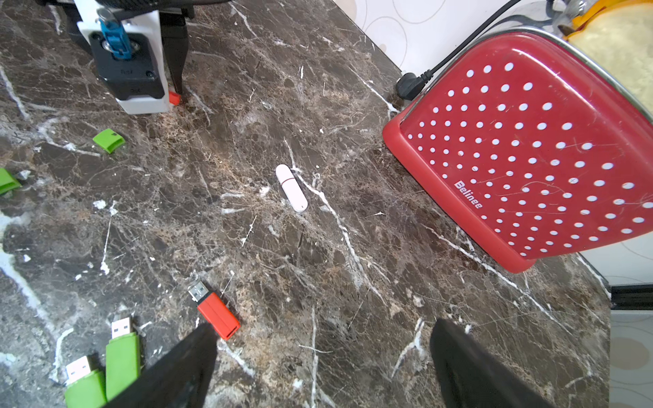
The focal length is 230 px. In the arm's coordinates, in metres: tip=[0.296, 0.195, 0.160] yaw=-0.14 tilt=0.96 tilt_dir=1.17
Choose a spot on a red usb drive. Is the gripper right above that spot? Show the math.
Red usb drive: at (212, 308)
Where the gripper would land: (275, 326)
Error right in the picture ≈ -0.058 m
Error up in the picture ≈ 0.013 m
Picture right, in the arm's axes = (cos(yaw), sin(yaw)) = (cos(-0.14), sin(-0.14)) = (0.990, -0.140)
Picture up, in the arm's axes = (-sin(yaw), cos(yaw)) = (0.140, 0.990)
Move = error right * picture right + error up * picture up = -0.058 * (0.990, -0.140) + 0.013 * (0.140, 0.990) = (-0.056, 0.021) m
New position = tip + move = (0.296, 0.195) + (-0.056, 0.021) = (0.240, 0.216) m
Length of the move = sqrt((-0.056)^2 + 0.021^2) = 0.060 m
Lined up (within 0.02 m)? 0.060 >= 0.02, so no
